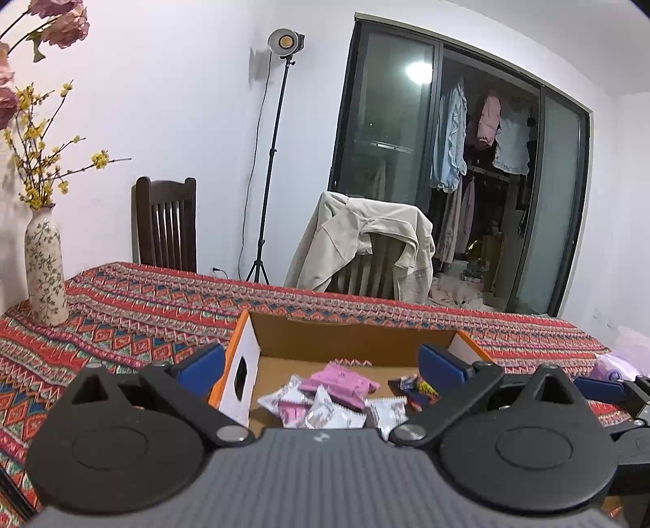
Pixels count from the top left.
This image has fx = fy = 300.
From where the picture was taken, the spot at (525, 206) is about 9.8 feet away.
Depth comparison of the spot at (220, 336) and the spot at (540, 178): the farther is the spot at (540, 178).
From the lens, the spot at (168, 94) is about 2.5 feet away.
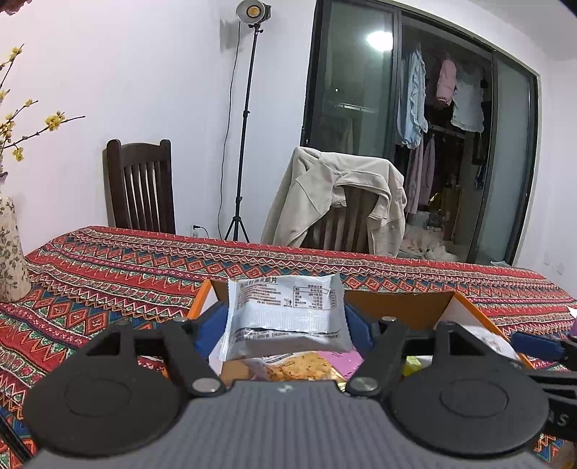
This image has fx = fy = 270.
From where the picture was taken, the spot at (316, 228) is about 3.8 feet away.
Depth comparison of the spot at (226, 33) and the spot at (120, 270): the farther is the spot at (226, 33).
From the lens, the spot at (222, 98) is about 4.7 feet away.
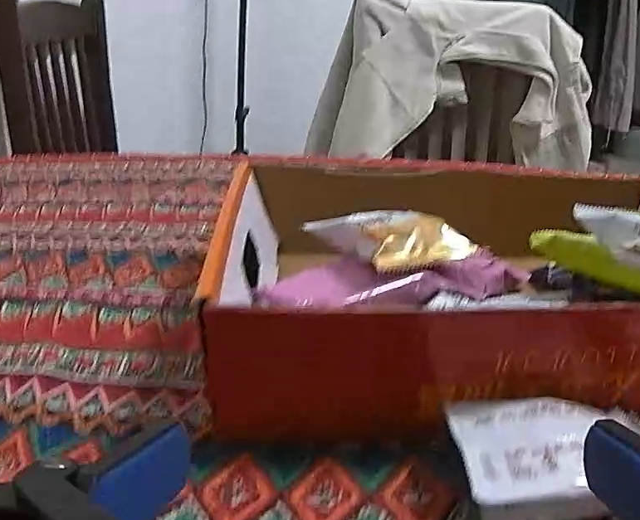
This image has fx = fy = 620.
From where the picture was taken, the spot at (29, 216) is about 1.8 feet away.
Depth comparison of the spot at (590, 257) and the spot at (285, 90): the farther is the spot at (285, 90).
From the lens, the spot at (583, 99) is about 3.9 feet away.
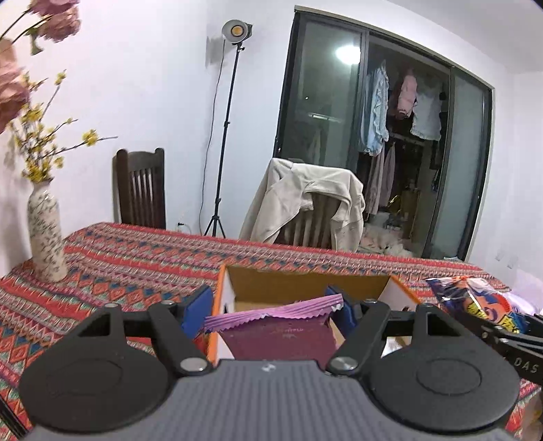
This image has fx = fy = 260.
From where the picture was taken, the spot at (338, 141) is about 6.7 feet away.
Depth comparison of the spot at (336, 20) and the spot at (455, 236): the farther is the spot at (455, 236).
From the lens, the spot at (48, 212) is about 1.0 feet away.
